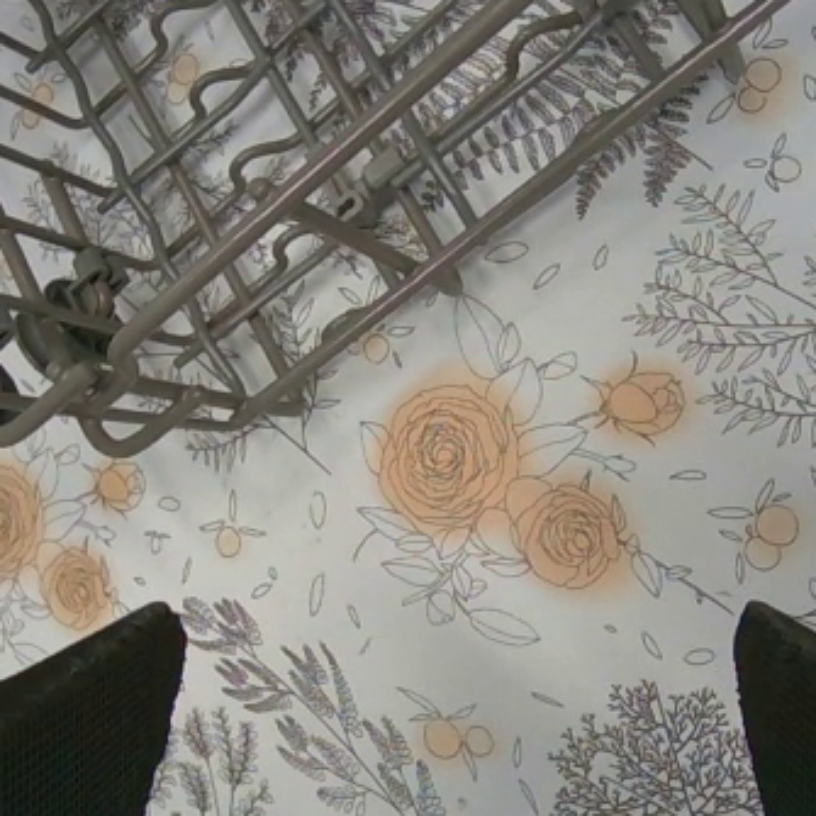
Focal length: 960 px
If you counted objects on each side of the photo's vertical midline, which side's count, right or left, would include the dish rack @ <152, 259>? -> left
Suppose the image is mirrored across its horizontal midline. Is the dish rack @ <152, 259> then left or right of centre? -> left
